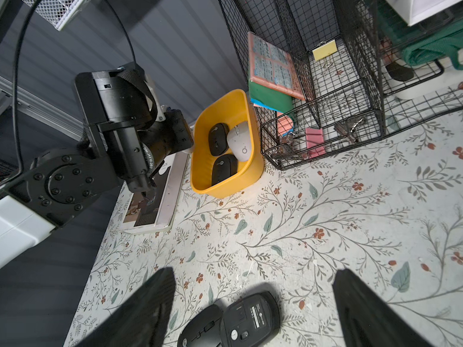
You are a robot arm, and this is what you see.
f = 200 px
The black mouse at (200,334): how far in front of the fingers, along the direction the hand points? (in centimeters) -> 10.6
can u tell if the black mouse at (200,334) is left or right of gripper -> left
Suppose you drive the end effector forward by 20 centimeters. Would you still come up short of the white mouse at (239,135)? -> Yes
Please report the left/right offset of the white mouse at (239,135) from the gripper. (in centimeters) -> left: 4.0
